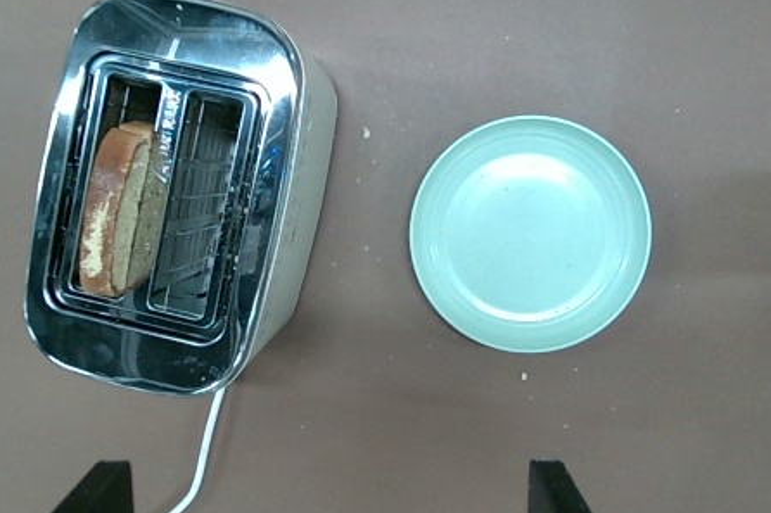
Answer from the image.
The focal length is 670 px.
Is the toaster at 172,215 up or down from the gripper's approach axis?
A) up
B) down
A) up
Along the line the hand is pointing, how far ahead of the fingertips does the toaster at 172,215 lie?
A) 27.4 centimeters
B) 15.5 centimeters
A) 27.4 centimeters
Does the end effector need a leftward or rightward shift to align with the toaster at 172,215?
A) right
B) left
B) left
